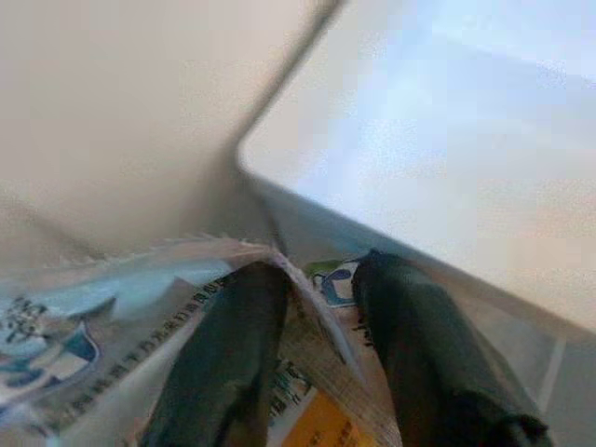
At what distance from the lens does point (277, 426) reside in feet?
0.295

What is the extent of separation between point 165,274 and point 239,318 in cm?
2.1

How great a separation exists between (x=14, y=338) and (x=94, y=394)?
18 millimetres

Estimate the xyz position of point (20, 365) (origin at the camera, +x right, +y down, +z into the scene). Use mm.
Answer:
(-48, 24, 64)

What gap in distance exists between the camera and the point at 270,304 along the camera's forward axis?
0.249 feet

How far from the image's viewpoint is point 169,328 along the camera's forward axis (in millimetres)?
80

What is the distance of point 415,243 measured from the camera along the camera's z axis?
89 millimetres

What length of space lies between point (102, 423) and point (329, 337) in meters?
0.049

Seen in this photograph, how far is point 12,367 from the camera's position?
0.063 m

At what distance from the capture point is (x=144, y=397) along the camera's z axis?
0.076 m

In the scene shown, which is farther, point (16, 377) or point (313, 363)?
point (313, 363)

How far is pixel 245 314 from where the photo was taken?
7.1 cm

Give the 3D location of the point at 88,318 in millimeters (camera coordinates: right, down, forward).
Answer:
(-41, 18, 72)

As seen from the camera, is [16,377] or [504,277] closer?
[16,377]

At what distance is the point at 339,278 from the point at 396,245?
0.63 inches

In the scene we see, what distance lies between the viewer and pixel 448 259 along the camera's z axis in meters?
0.087
